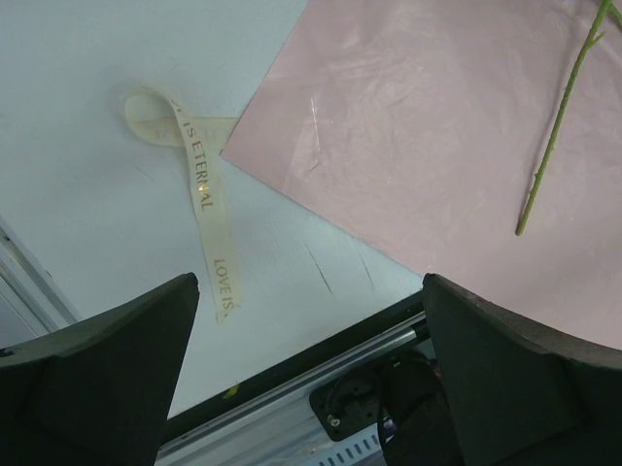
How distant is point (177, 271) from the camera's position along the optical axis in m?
0.336

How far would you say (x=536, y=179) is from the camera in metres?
0.366

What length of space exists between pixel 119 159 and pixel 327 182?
170 mm

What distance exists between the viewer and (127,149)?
11.79 inches

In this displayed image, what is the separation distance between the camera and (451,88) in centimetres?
32.8

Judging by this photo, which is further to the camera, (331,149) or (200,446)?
(200,446)

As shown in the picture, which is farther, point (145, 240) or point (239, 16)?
point (145, 240)

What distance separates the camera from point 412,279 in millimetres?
380

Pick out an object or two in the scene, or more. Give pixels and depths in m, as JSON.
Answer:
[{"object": "cream printed ribbon", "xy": [199, 179], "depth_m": 0.312}]

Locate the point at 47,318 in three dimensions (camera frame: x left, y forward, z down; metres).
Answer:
(0.234, 0.330, 0.070)

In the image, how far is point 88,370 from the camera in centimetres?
7.8

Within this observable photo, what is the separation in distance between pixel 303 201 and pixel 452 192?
0.463 ft

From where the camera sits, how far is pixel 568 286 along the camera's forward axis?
0.415 metres

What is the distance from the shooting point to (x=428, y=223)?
1.193ft

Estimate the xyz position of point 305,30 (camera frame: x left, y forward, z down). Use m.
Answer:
(0.006, 0.295, -0.163)

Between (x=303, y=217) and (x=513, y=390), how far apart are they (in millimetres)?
270

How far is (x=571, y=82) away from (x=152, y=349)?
0.406 metres

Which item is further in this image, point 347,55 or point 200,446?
point 200,446
